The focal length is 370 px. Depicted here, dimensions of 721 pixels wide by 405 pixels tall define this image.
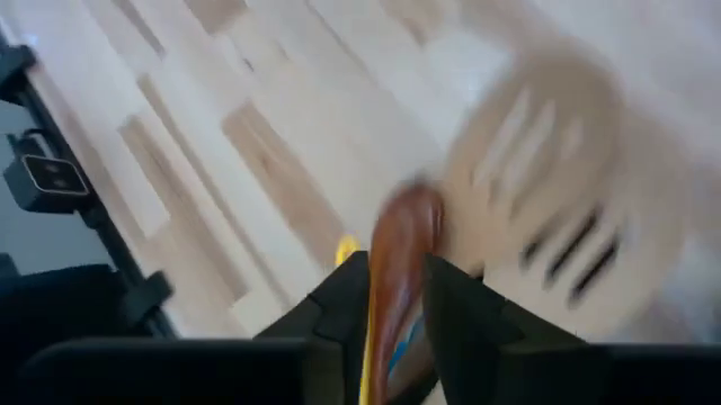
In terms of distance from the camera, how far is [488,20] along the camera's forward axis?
0.28 meters

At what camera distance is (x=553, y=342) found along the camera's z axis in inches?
2.25

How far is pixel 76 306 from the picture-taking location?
351 millimetres

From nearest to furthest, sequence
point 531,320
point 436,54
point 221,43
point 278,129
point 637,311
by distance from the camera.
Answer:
point 531,320, point 637,311, point 436,54, point 278,129, point 221,43

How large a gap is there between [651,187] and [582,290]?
0.08 meters

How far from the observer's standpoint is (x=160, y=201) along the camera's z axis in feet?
1.11

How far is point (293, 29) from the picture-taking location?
32.3cm

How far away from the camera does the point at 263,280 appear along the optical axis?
0.31 m

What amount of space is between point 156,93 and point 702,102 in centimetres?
44.2

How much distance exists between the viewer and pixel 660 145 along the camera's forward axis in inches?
9.72

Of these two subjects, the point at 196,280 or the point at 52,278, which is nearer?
the point at 196,280

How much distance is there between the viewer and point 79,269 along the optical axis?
355 millimetres

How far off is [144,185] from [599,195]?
1.255 feet

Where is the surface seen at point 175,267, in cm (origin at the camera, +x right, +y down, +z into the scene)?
(-16.8, 5.7, 32.9)

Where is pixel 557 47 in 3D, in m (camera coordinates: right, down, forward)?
(0.145, -0.116, 0.269)

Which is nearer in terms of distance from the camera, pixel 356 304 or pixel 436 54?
pixel 356 304

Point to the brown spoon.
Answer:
[402, 243]

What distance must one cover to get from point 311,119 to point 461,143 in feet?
0.41
